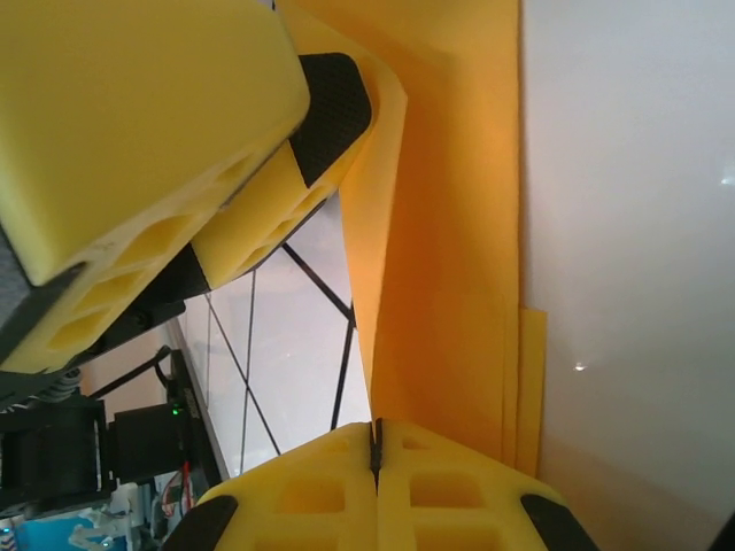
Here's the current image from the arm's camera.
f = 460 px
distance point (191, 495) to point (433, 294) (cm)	37.9
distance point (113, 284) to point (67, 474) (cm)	36.3
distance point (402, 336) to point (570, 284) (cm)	4.8
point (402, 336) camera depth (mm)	114
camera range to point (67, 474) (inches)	13.4
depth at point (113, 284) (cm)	6.7
